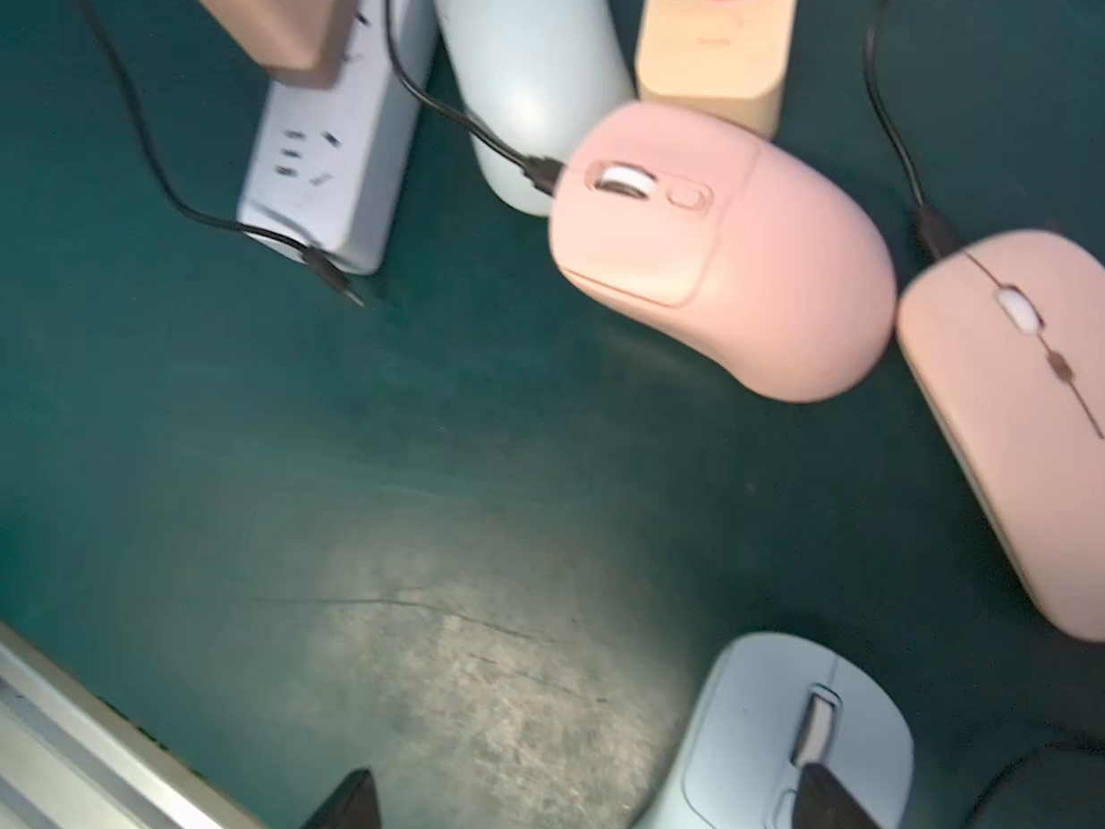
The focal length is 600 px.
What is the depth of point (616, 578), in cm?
20.7
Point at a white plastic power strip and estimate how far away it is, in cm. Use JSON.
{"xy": [331, 150], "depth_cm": 21.6}
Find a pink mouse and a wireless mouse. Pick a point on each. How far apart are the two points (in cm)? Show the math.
Pink mouse: pixel (701, 232), depth: about 17.4 cm
Wireless mouse: pixel (1052, 381), depth: about 16.9 cm
Difference across the image: about 10.6 cm
Depth difference = 17.4 - 16.9 = 0.5 cm
Total distance = sqrt(difference across the image^2 + depth difference^2) = sqrt(10.6^2 + 0.5^2) = 10.6 cm
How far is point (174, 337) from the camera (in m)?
0.250
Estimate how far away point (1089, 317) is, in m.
0.171
